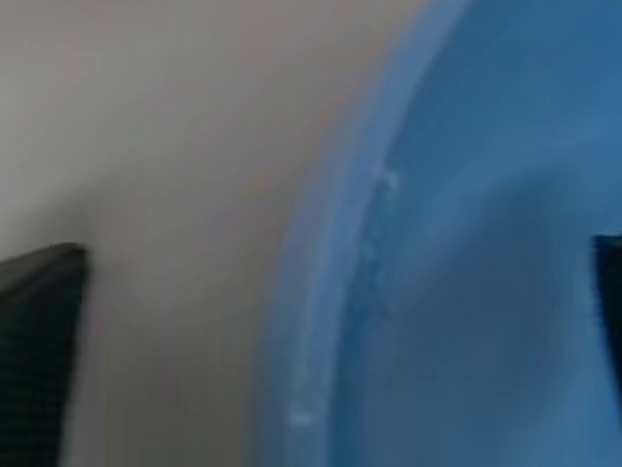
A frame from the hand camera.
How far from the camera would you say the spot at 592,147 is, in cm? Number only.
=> 12.0
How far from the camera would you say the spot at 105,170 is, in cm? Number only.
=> 10.9
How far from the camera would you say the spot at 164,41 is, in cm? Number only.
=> 11.6
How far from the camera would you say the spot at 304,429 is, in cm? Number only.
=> 7.8
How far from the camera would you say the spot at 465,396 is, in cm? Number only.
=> 10.7
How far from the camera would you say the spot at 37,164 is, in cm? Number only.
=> 10.6
